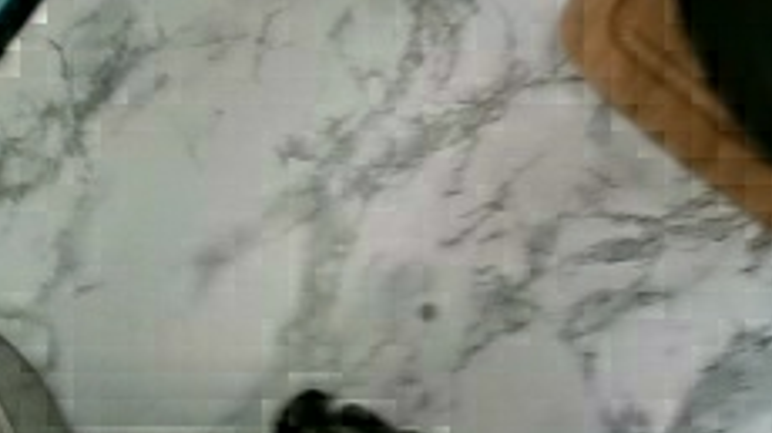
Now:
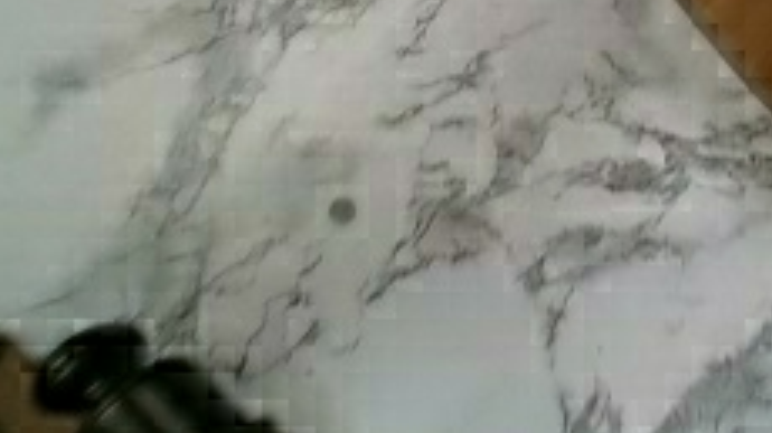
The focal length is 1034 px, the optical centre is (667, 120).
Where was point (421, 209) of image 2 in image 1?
[481, 301]
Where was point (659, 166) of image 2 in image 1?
[640, 239]
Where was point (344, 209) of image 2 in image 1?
[428, 311]
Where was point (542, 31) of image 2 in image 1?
[544, 161]
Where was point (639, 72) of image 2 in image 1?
[614, 177]
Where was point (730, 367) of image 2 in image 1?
[716, 368]
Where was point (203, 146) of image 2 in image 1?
[321, 285]
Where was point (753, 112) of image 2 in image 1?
[698, 190]
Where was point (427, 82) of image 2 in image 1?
[469, 211]
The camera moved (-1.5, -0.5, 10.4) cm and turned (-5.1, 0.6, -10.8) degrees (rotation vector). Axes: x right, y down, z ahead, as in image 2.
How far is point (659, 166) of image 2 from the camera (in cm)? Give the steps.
Same point in image 1: (640, 239)
Lens distortion: small
Corrected for the turn = (640, 239) rotated by (5.1, -0.6, 10.8) degrees = (616, 139)
Shift in x = 616 - 659 = -43 px
Pixels from centre = 616 - 667 = -51 px
Depth = (focal length × move right - pixels from centre × move ahead) / shift = (1034 × (-1.5) - (-51) × 10.4) / (-43) = (-1551 - (-530.4)) / (-43) = -1020.6 / (-43) = 23.7 cm
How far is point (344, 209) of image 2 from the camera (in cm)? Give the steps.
Same point in image 1: (428, 311)
Lens distortion: small
Corrected for the turn = (428, 311) rotated by (5.1, -0.6, 10.8) degrees = (396, 169)
Shift in x = 396 - 344 = 52 px
Pixels from centre = 396 - 667 = -271 px
Depth = (focal length × move right - pixels from centre × move ahead) / shift = (1034 × (-1.5) - (-271) × 10.4) / 52 = (-1551 - (-2818.4)) / 52 = 1267.4 / 52 = 24.4 cm
